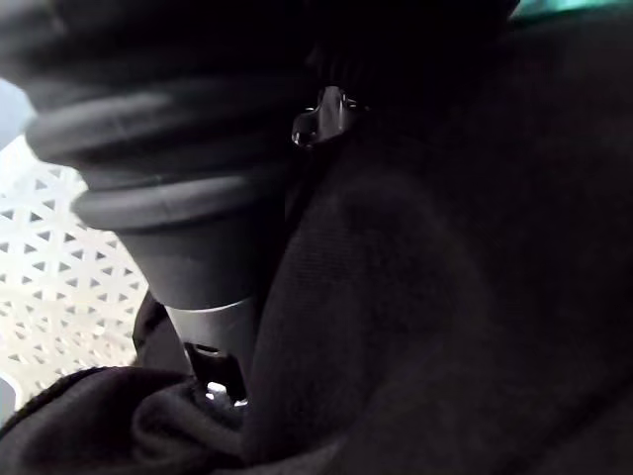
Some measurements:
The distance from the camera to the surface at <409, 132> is seven centimetres.
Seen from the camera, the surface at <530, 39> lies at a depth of seven centimetres.
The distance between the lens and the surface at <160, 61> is four centimetres.
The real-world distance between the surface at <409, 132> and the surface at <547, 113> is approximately three centimetres.
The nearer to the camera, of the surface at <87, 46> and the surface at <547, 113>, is the surface at <87, 46>.
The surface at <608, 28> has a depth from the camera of six centimetres.
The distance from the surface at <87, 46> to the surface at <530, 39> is nine centimetres.
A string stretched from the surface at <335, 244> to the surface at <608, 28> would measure eight centimetres.
